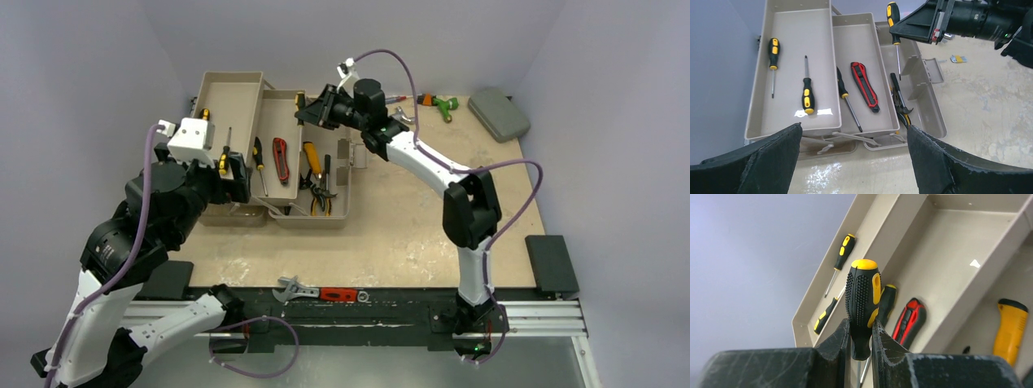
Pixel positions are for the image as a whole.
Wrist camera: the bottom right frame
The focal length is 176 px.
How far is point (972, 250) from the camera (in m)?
0.242
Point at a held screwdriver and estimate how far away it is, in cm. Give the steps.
Position in the image: (863, 295)
Edge pixels: (845, 307), (878, 312)
Span in pixels = √((878 − 845)² + (312 − 307)²) = 33 px
Actual span ≈ 2.3 cm
Depth = focal length × actual span / span in pixels = 176 × 2.3 / 33 = 12.3 cm
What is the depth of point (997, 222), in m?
0.229
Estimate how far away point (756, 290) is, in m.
0.538
